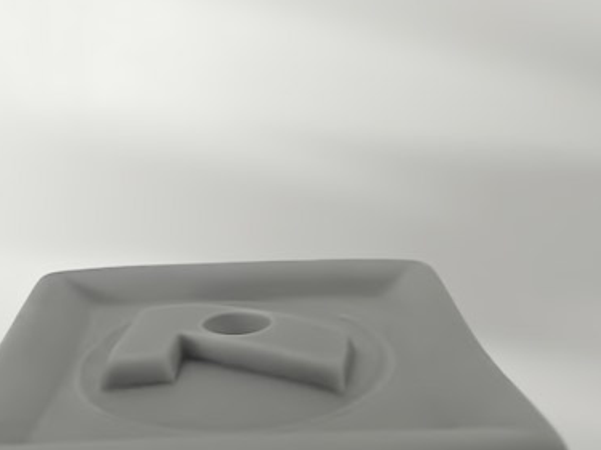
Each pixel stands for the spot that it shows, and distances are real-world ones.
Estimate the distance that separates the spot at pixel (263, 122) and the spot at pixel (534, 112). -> I'd say 8 cm.
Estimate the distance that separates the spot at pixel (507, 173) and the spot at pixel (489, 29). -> I'd say 4 cm.
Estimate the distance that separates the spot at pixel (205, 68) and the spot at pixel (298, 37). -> I'd say 3 cm.
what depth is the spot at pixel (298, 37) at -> Around 24 cm.
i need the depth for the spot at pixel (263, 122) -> Its depth is about 24 cm.
